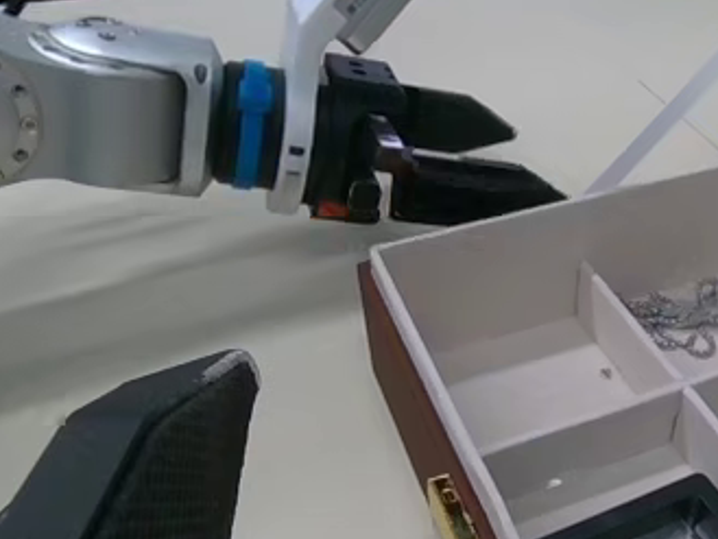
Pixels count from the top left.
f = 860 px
Q: Could you check if the spot at (171, 454) is closer to the camera than 100 millimeters? Answer yes or no.
A: yes
Q: distance camera the spot at (705, 193)
A: 303 millimeters
Q: For this image, determine the depth of the spot at (459, 217).
A: 343 millimeters
Q: If you measured from the camera, would the spot at (14, 526) or the spot at (640, 273) be closer?
A: the spot at (14, 526)
Q: How far apart, point to point, are the spot at (359, 435) and the spot at (14, 526)?
A: 240 millimeters
